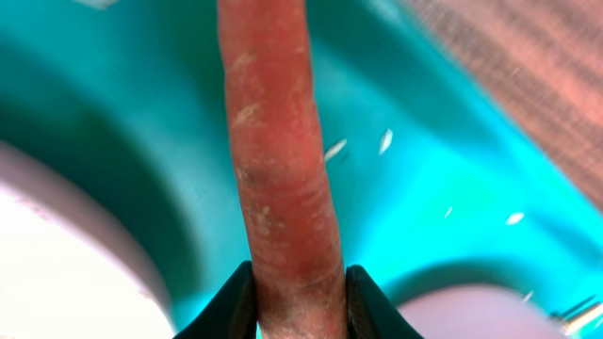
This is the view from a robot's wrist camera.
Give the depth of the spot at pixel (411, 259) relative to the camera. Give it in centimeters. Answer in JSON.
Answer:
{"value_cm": 12.4}
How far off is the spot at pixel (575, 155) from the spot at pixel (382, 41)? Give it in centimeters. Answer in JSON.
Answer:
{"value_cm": 9.3}
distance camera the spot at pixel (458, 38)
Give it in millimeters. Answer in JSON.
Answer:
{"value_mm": 84}
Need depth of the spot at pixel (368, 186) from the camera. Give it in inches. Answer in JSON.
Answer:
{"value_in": 4.0}
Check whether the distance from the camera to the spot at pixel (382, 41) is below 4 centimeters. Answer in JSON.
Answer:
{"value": false}
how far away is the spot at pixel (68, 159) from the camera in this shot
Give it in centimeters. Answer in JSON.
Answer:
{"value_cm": 8.2}
